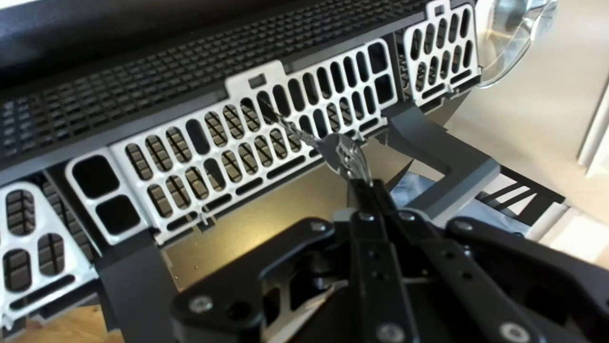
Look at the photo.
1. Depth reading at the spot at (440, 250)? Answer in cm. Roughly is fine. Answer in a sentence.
Relative to the camera, the spot at (440, 250) sits at a depth of 10cm.
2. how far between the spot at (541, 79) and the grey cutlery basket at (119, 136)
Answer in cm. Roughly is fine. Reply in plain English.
Straight-line distance, the spot at (541, 79) to the grey cutlery basket at (119, 136): 111cm.
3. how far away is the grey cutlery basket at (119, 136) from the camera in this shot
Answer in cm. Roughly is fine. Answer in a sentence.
The grey cutlery basket at (119, 136) has a depth from the camera of 19cm.
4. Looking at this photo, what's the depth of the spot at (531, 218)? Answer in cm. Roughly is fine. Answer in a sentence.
The distance from the camera to the spot at (531, 218) is 117cm.
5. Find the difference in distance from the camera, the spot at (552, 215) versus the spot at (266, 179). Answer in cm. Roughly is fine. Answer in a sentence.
Behind the spot at (266, 179), at a greater camera distance, sits the spot at (552, 215), by 95cm.
